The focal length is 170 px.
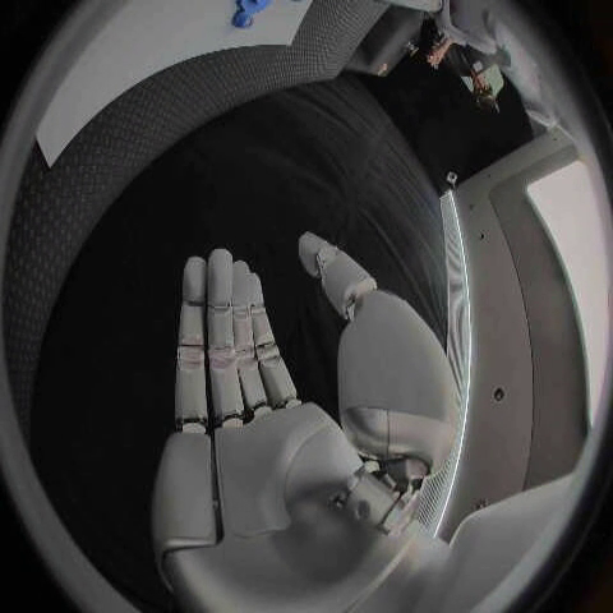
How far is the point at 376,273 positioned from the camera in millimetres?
945

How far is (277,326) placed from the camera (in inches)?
23.01
